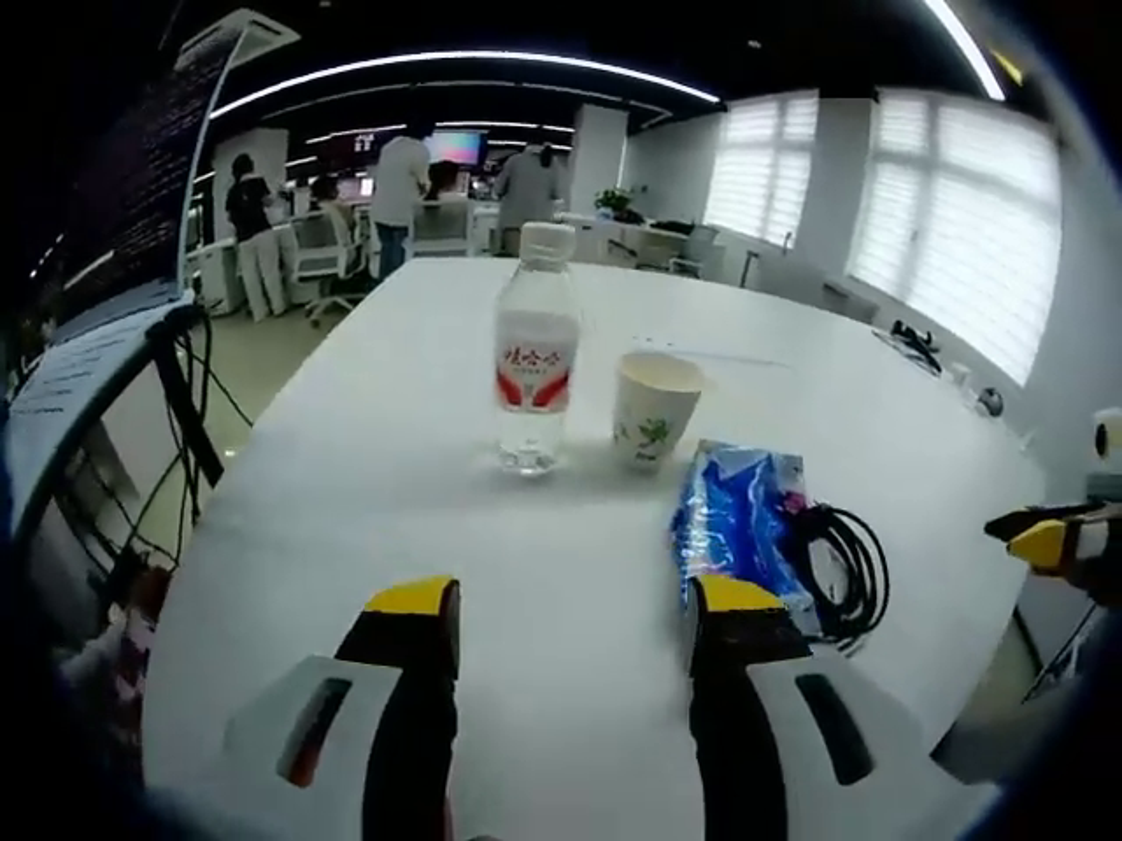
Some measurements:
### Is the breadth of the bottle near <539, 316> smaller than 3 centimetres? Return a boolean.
false

